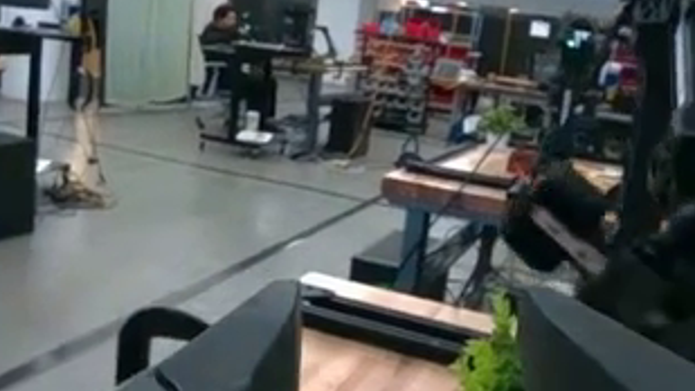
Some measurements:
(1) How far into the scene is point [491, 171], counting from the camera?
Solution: Approx. 203.1 centimeters
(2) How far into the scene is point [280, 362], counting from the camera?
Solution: Approx. 8.5 centimeters
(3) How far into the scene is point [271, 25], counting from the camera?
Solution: Approx. 538.5 centimeters
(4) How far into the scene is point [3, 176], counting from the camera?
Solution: Approx. 352.0 centimeters
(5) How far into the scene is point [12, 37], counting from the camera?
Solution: Approx. 390.6 centimeters
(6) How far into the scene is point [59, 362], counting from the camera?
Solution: Approx. 249.0 centimeters
